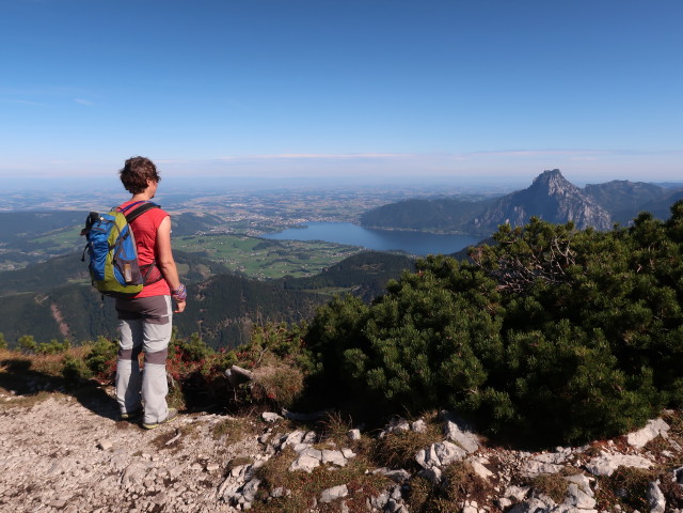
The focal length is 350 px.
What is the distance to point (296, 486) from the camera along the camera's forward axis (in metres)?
4.18

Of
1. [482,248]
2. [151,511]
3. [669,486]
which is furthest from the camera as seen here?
[482,248]

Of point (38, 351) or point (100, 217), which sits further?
point (38, 351)

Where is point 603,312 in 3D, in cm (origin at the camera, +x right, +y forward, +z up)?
(365, 486, -78)

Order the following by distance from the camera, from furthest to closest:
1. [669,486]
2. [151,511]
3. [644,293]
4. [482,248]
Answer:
[482,248] → [644,293] → [151,511] → [669,486]

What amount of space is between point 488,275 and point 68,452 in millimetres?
8020

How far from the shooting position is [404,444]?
4.47 m

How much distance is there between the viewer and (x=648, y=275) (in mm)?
5344

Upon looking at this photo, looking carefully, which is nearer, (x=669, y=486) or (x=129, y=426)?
(x=669, y=486)

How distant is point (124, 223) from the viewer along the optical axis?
4742mm

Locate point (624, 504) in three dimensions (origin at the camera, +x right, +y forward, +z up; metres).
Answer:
(2.73, 3.36, -2.39)

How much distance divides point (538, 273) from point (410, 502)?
17.3 feet

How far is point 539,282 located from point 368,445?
159 inches

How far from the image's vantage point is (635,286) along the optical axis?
5125 mm

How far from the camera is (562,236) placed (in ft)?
24.0

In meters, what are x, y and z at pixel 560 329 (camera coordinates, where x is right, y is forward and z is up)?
(3.11, 4.94, -1.04)

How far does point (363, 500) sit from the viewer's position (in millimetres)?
3953

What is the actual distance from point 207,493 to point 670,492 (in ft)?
16.3

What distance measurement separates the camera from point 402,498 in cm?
387

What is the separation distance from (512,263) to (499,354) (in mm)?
3175

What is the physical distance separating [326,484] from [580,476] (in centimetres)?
279

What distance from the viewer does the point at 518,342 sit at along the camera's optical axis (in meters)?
4.98
